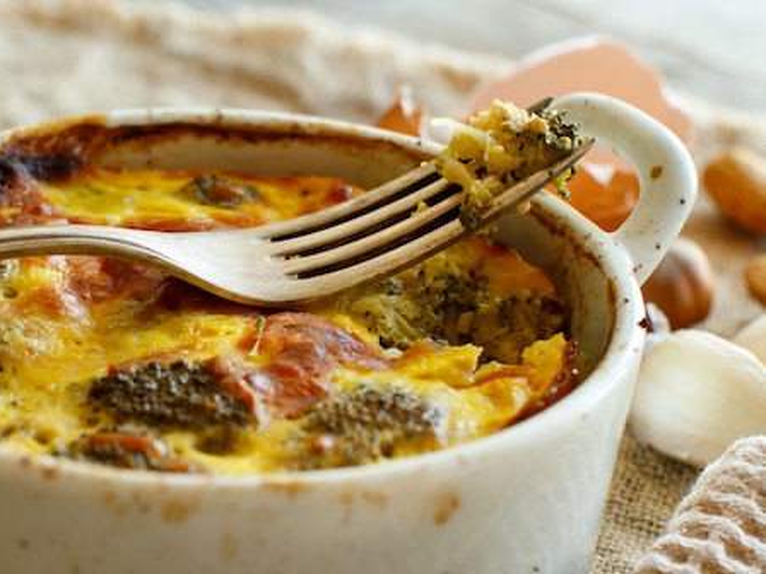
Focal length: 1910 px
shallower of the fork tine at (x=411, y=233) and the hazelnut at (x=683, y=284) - The fork tine.
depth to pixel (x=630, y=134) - 31.1 cm.
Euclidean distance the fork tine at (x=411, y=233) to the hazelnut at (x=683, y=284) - 9.3 cm.
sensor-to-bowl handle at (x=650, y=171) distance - 30.8 cm.
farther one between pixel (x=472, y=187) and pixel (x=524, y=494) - Pixel (x=472, y=187).
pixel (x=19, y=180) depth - 32.4 cm.
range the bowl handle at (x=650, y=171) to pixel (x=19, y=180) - 10.5 cm.
